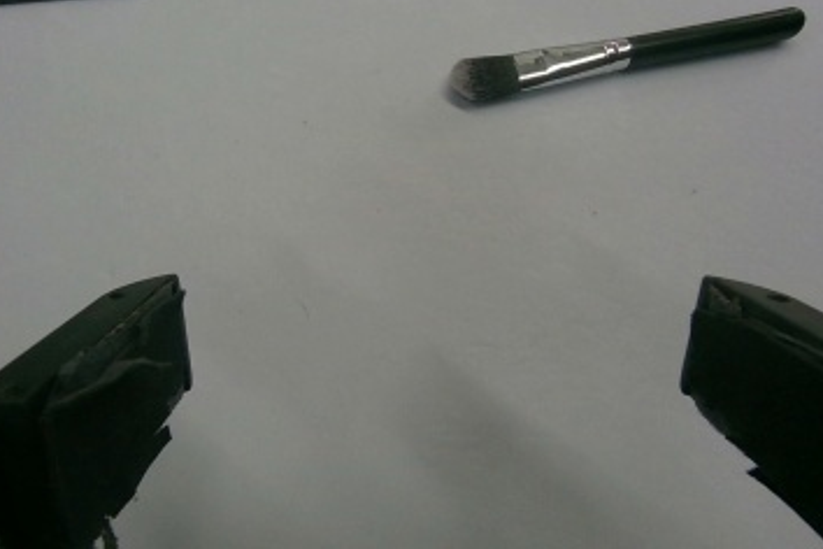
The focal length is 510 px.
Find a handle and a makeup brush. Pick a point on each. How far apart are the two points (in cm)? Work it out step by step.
Handle: at (670, 45), depth ≈ 19.6 cm
Makeup brush: at (489, 77), depth ≈ 19.2 cm
Gap in the image plane ≈ 7.3 cm
Depth gap = 19.6 - 19.2 = 0.4 cm
Distance = √(gap in the image plane² + depth gap²) = √(7.3² + 0.4²) = 7.3 cm
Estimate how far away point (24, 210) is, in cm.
18.4
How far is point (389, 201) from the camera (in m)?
0.178
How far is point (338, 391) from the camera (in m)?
0.149
